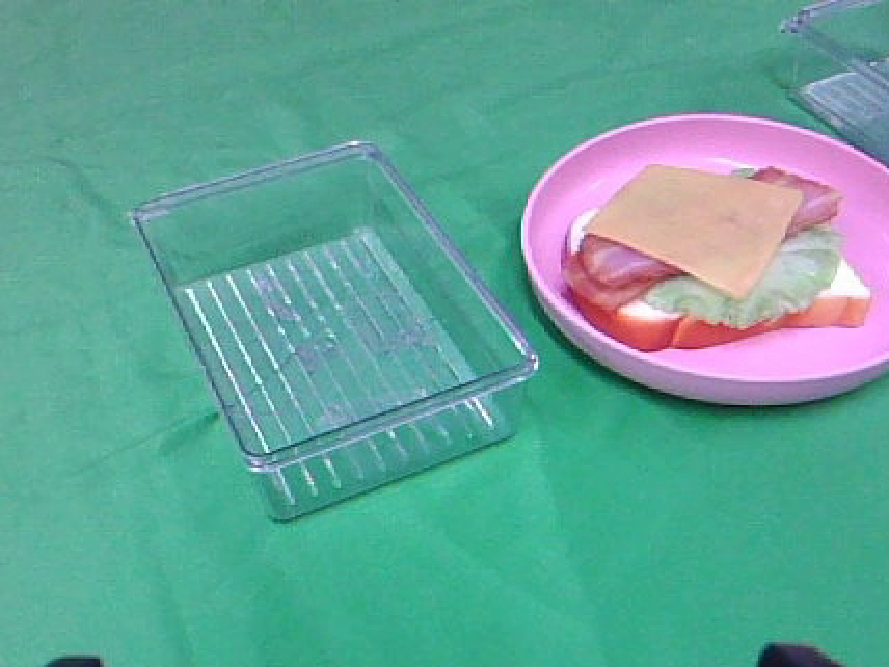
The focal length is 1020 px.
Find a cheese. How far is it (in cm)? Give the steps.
Pixel: (715, 227)
Edges: (630, 182), (777, 249)
Apparent size = sqrt((777 - 630)^2 + (249 - 182)^2) = 162 px
Physical size: about 8.3 cm
Distance = focal length * physical size / apparent size = 1020 * 8.3 / 162 = 52.3 cm
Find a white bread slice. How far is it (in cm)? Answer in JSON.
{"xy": [636, 323], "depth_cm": 49.2}
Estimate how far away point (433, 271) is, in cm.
51.2
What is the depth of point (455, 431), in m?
0.460
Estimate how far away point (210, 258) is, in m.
0.548
